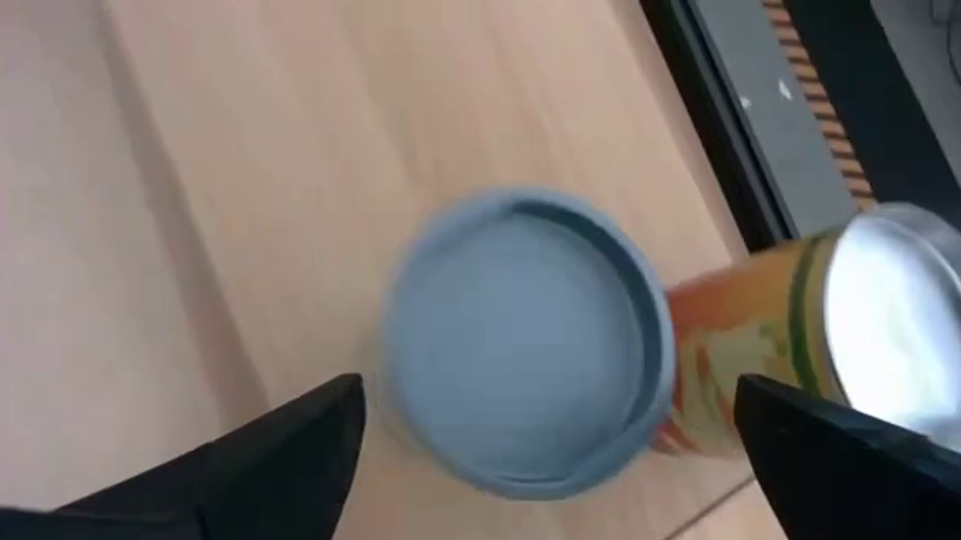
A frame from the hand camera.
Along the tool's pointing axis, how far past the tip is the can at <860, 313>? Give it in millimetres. It's 24 mm.
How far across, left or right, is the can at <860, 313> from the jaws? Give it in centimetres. About 7.4 cm right.
